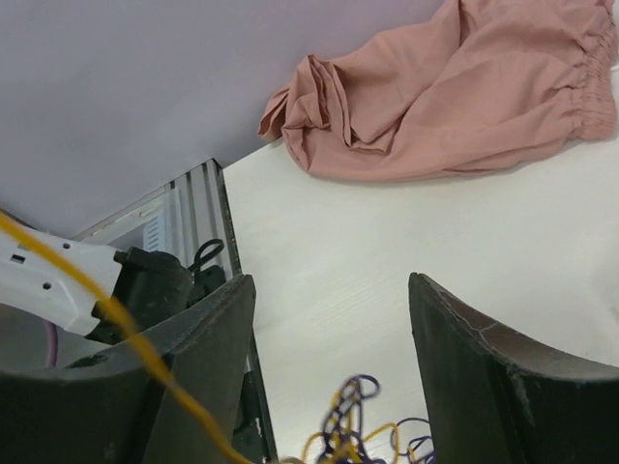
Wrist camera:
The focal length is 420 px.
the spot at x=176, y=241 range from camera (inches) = 23
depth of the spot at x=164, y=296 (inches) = 14
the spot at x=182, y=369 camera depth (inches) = 3
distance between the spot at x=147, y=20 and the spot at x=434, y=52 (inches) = 14
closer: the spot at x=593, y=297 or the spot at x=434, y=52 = spot at x=593, y=297
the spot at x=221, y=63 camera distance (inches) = 22
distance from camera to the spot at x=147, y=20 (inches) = 20
